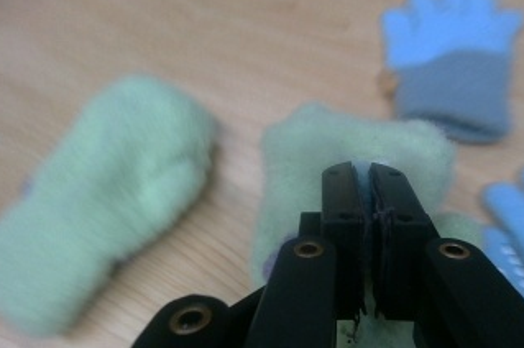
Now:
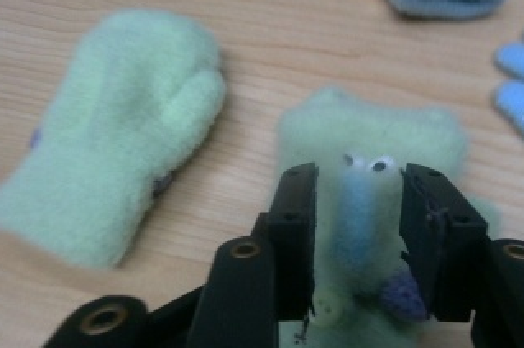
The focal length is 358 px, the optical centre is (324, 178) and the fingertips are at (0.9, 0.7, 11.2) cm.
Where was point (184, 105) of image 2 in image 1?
[161, 188]
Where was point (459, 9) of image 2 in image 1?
[458, 133]
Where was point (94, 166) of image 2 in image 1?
[62, 237]
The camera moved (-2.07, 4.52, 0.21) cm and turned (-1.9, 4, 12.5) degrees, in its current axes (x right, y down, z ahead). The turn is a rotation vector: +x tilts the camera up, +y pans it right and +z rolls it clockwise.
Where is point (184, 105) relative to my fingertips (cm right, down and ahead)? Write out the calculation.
In image 1: (161, 188)
Lens distortion: small
Without the rotation = (161, 188) rotated by (1.9, -4, -12.5) degrees = (135, 215)
Parallax in y = 215 − 105 = 110 px
Pixels from centre = 215 − 178 = 37 px
Depth = (focal length × move down − pixels from centre × move ahead) ÷ parallax = (358 × 4.52 − 37 × 0.21) ÷ 110 = (1618.16 − 7.77) ÷ 110 = 1610.39 ÷ 110 = 14.6 cm
Right of the camera = (x − centre x) × depth ÷ focal length = (184 − 324) × 14.6 ÷ 358 = -5.7 cm
Down from the camera = (y − centre y) × depth ÷ focal length = (105 − 178) × 14.6 ÷ 358 = -3.0 cm
From the fingertips = (right, down, depth) − fingertips = (-5.7, -3.0, 14.6) − (0.9, 0.7, 11.2) = (-6.6, -3.7, 3.4) cm
Between the fingers? no
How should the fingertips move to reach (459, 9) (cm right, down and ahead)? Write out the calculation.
In image 1: (458, 133)
Lens distortion: small
Without the rotation = (458, 133) rotated by (1.9, -4, -12.5) degrees = (417, 97)
Parallax in y = 97 − 9 = 88 px
Pixels from centre = 97 − 178 = -81 px
Depth = (focal length × move down − pixels from centre × move ahead) ÷ parallax = (358 × 4.52 − (-81) × 0.21) ÷ 88 = (1618.16 − (-17.01)) ÷ 88 = 1635.17 ÷ 88 = 18.6 cm
Right of the camera = (x − centre x) × depth ÷ focal length = (459 − 324) × 18.6 ÷ 358 = 7.0 cm
Down from the camera = (y − centre y) × depth ÷ focal length = (9 − 178) × 18.6 ÷ 358 = -8.8 cm
From the fingertips = (right, down, depth) − fingertips = (7.0, -8.8, 18.6) − (0.9, 0.7, 11.2) = (6.1, -9.5, 7.4) cm
Between the fingers? no
